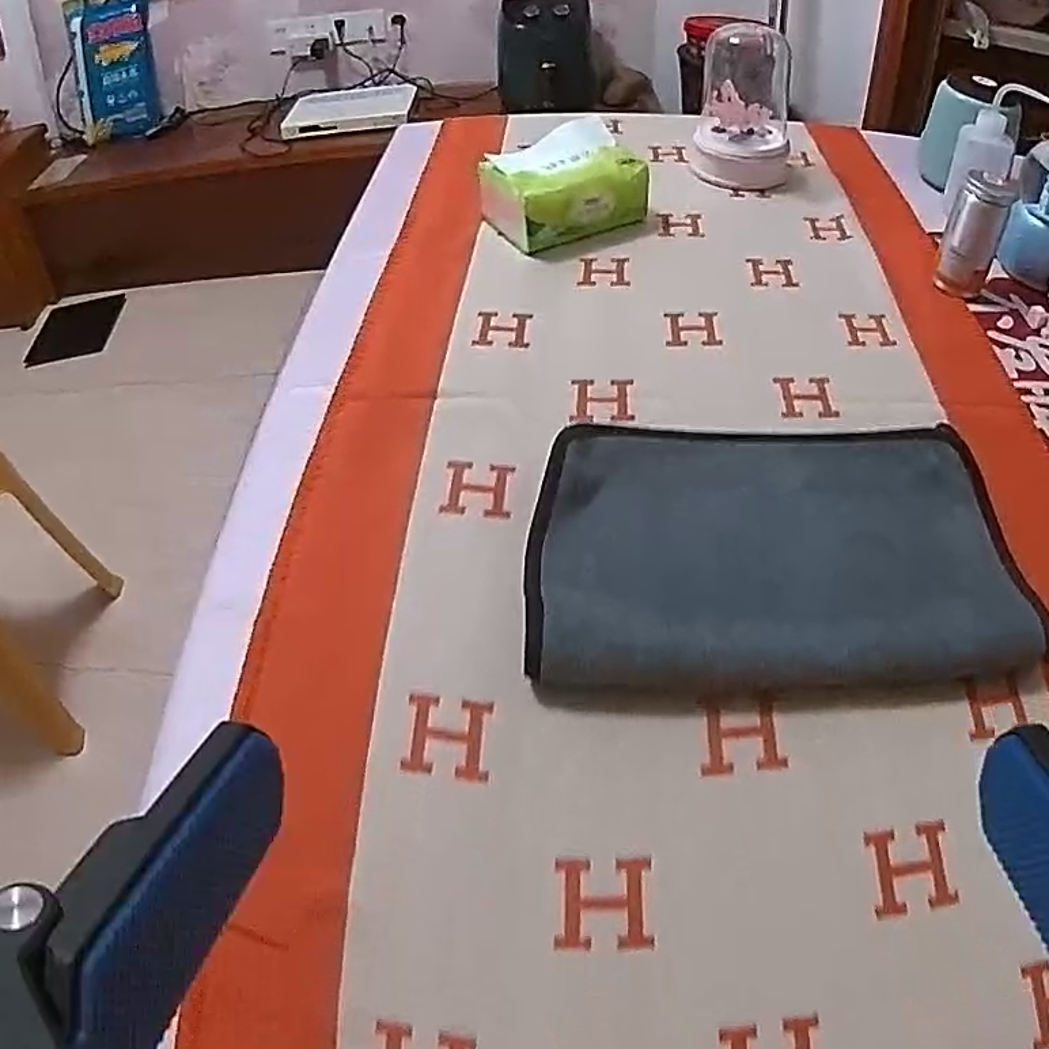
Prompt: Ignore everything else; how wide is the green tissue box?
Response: roughly 15.6 centimeters

